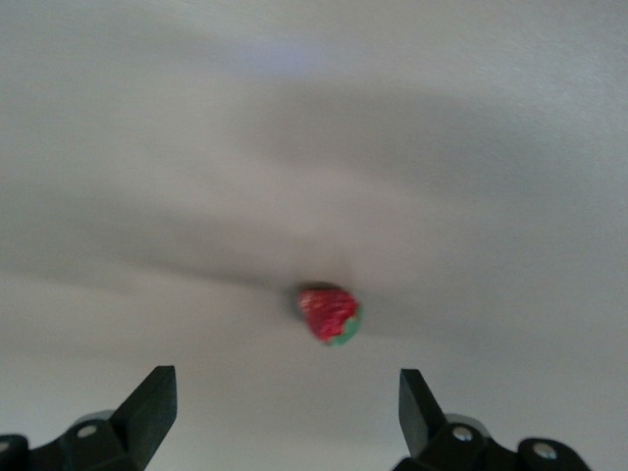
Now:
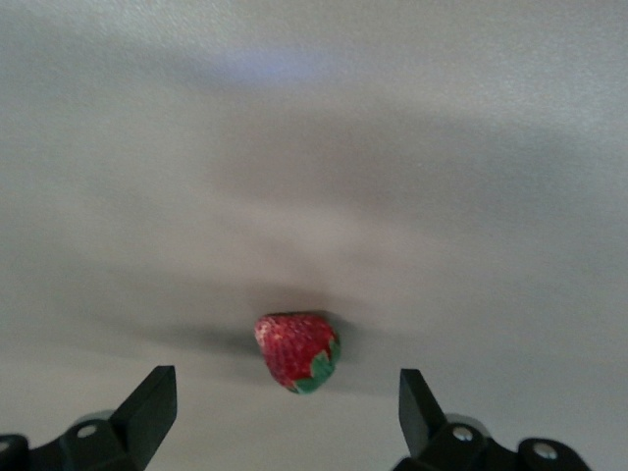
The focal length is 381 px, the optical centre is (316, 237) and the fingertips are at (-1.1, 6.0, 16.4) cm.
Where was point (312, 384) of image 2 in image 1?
[341, 339]
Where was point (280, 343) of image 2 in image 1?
[319, 310]
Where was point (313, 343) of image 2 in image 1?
[345, 311]
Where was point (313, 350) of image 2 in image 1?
[345, 316]
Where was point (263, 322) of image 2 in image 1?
[307, 293]
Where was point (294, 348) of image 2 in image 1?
[331, 314]
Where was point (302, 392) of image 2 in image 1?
[333, 345]
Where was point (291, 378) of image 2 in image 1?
[326, 335]
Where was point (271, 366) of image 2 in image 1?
[310, 325]
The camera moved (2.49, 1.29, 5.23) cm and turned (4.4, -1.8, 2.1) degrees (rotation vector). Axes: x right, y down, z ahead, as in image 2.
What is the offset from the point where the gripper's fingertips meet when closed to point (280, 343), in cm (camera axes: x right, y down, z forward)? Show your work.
Same point in image 1: (319, 310)
Lens distortion: small
Without the rotation = (319, 310) rotated by (-4.4, 1.8, -2.1) degrees = (334, 341)
Disparity in x = 334 − 280 = 54 px
Pixels from centre = 334 − 316 = 18 px
Depth = (focal length × move right − pixels from centre × move ahead) ÷ disparity = (381 × 2.49 − 18 × 5.23) ÷ 54 = (948.69 − 94.14) ÷ 54 = 854.55 ÷ 54 = 15.8 cm
Right of the camera = (x − centre x) × depth ÷ focal length = (280 − 316) × 15.8 ÷ 381 = -1.5 cm
Down from the camera = (y − centre y) × depth ÷ focal length = (343 − 237) × 15.8 ÷ 381 = 4.4 cm
Offset = (right, down, depth) − fingertips = (-1.5, 4.4, 15.8) − (-1.1, 6.0, 16.4) = (-0.4, -1.6, -0.6) cm
If I closed now, would that point be between the fingertips? maybe
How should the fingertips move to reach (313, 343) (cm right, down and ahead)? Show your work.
Same point in image 1: (345, 311)
Lens distortion: small
Without the rotation = (345, 311) rotated by (-4.4, 1.8, -2.1) degrees = (361, 341)
Disparity in x = 361 − 313 = 48 px
Pixels from centre = 361 − 316 = 45 px
Depth = (focal length × move right − pixels from centre × move ahead) ÷ disparity = (381 × 2.49 − 45 × 5.23) ÷ 48 = (948.69 − 235.35) ÷ 48 = 713.34 ÷ 48 = 14.9 cm
Right of the camera = (x − centre x) × depth ÷ focal length = (313 − 316) × 14.9 ÷ 381 = -0.1 cm
Down from the camera = (y − centre y) × depth ÷ focal length = (343 − 237) × 14.9 ÷ 381 = 4.1 cm
Offset = (right, down, depth) − fingertips = (-0.1, 4.1, 14.9) − (-1.1, 6.0, 16.4) = (1.0, -1.9, -1.5) cm
If I closed now, would that point be between the fingertips? no
